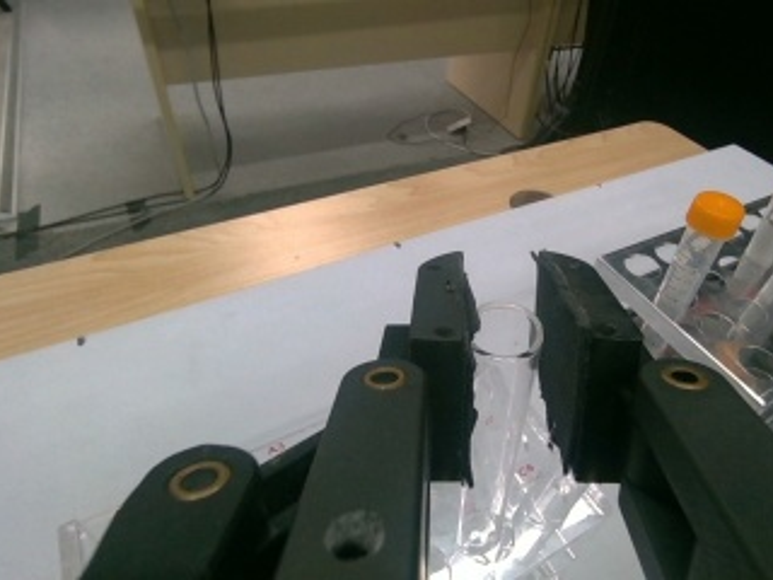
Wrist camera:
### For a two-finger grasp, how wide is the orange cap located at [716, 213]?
about 1.9 centimeters

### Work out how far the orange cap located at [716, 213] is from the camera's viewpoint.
about 21.4 centimeters

